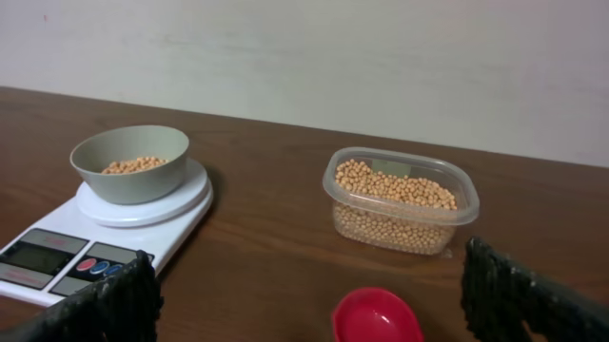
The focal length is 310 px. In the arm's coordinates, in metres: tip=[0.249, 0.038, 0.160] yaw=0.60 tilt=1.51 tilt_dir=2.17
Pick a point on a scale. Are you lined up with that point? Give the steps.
Scale: at (57, 256)
Where the gripper would land if it went straight down: below the picture
Gap right in the picture ≈ -0.222 m
Gap up in the picture ≈ 0.145 m
Picture right, in the arm's axes = (cos(yaw), sin(yaw)) = (cos(0.60), sin(0.60)) = (0.825, 0.565)
Picture up, in the arm's axes = (-sin(yaw), cos(yaw)) = (-0.565, 0.825)
Move = gap right · picture right + gap up · picture up = -0.222 · (0.825, 0.565) + 0.145 · (-0.565, 0.825) = (-0.265, -0.006) m
New position = tip + move = (0.249, 0.038) + (-0.265, -0.006) = (-0.016, 0.032) m
Length of the move = √((-0.265)² + (-0.006)²) = 0.265 m
Lined up (within 0.02 m)? 0.265 ≥ 0.02, so no
